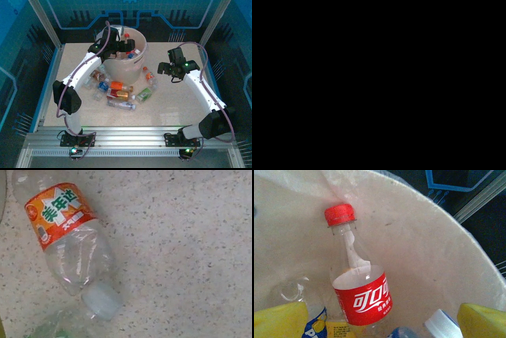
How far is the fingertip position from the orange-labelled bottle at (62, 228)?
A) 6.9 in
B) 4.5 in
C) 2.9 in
A
